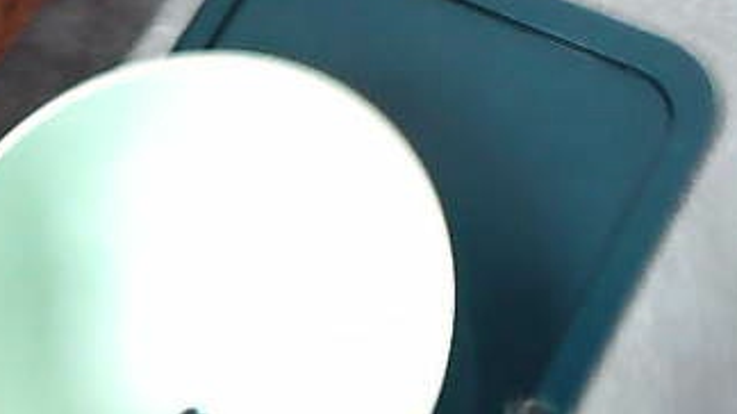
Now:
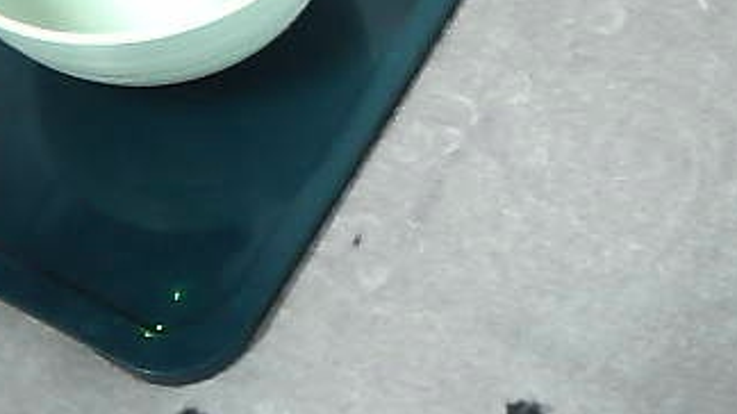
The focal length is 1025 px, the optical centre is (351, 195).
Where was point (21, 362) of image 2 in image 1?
out of view
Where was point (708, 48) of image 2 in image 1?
out of view
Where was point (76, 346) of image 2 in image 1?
out of view
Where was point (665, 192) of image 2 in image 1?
out of view
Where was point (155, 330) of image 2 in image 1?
out of view
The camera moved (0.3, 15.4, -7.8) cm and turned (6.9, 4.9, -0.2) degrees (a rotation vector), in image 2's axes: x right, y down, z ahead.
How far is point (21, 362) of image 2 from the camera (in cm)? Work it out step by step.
Match in image 1: out of view, so can't triangulate
Depth: about 30.4 cm
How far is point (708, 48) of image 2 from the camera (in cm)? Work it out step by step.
Match in image 1: out of view, so can't triangulate
Depth: about 34.0 cm
